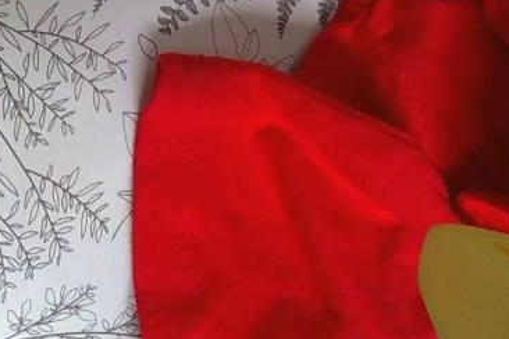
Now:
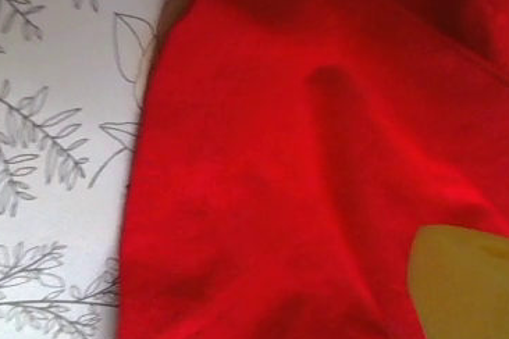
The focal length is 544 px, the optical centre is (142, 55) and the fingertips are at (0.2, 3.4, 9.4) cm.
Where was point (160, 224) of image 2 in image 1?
[161, 259]
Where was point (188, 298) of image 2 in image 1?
[191, 312]
